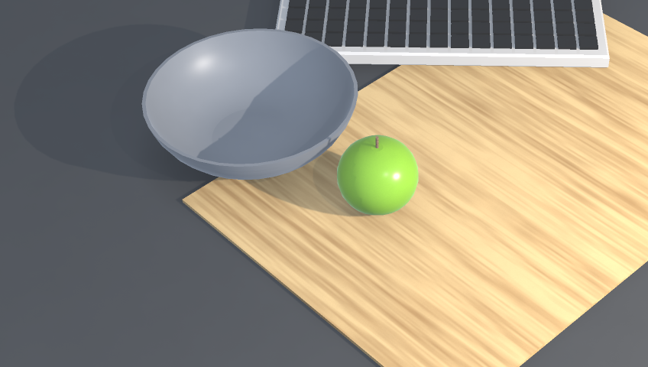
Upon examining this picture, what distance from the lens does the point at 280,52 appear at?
108.1cm

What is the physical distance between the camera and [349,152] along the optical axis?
3.129 ft

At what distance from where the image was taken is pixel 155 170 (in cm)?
103.0

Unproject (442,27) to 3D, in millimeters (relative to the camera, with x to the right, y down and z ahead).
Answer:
(108, -142, 1124)

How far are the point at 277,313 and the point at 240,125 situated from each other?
8.19 inches

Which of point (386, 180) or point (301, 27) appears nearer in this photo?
point (386, 180)

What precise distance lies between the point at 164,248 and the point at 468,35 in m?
0.35

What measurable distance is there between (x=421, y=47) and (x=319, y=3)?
0.12 metres

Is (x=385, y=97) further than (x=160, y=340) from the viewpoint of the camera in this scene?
Yes

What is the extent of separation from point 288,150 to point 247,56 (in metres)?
0.11

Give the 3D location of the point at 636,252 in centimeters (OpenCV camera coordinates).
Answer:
(23.8, 5.2, 93.7)

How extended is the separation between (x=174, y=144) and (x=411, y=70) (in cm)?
23.2

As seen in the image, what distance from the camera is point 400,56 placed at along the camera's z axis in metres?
1.10

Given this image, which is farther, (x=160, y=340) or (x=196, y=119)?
(x=196, y=119)

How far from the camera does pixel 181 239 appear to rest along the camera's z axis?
3.184ft

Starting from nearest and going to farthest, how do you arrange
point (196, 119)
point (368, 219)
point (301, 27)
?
1. point (368, 219)
2. point (196, 119)
3. point (301, 27)

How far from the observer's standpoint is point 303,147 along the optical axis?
103.1 cm

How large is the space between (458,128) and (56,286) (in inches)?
14.10

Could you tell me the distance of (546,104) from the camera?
1067 mm

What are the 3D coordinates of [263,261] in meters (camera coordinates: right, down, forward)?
(-0.047, 0.059, 0.946)

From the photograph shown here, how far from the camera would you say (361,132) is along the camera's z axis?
3.443 ft

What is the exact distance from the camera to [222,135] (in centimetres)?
104.8

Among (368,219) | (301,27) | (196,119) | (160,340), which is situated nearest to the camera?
(160,340)
